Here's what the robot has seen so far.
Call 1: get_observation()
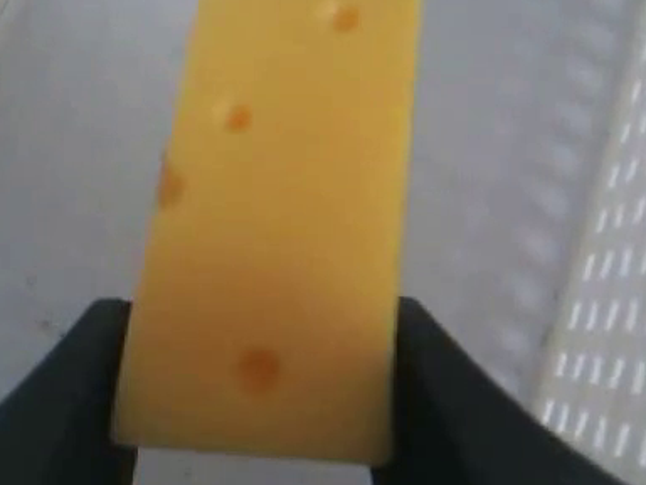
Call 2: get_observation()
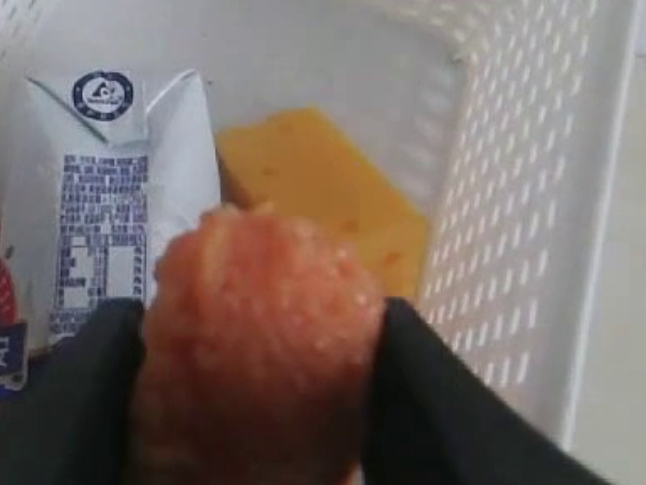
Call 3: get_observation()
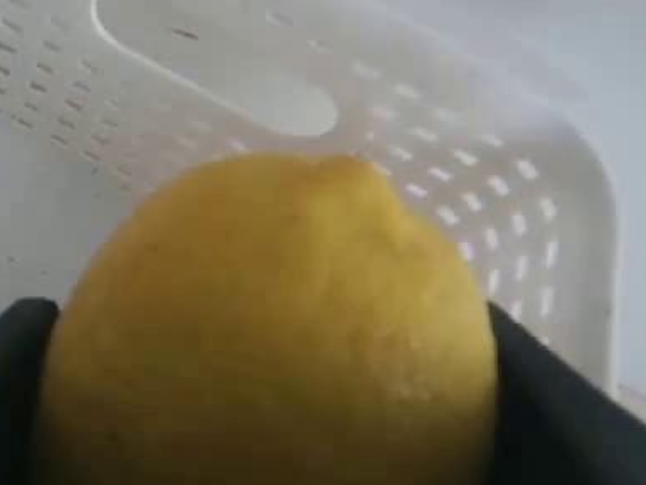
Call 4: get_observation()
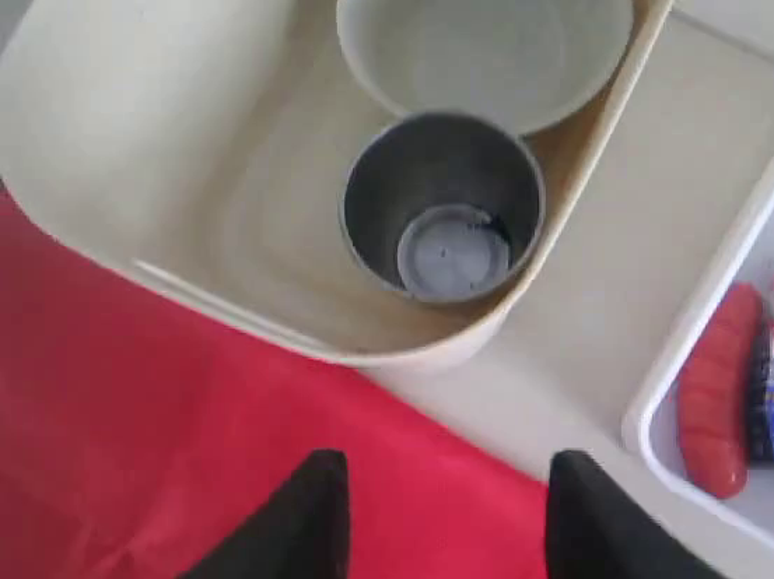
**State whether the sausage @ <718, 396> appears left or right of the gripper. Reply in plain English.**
Right, no doubt.

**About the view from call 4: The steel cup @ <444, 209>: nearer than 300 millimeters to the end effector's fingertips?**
yes

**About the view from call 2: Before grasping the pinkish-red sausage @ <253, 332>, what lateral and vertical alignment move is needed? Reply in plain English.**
Adjust 1 millimeter left and 18 millimeters up.

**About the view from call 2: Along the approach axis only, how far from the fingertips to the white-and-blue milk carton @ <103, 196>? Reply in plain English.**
61 millimeters along the approach axis.

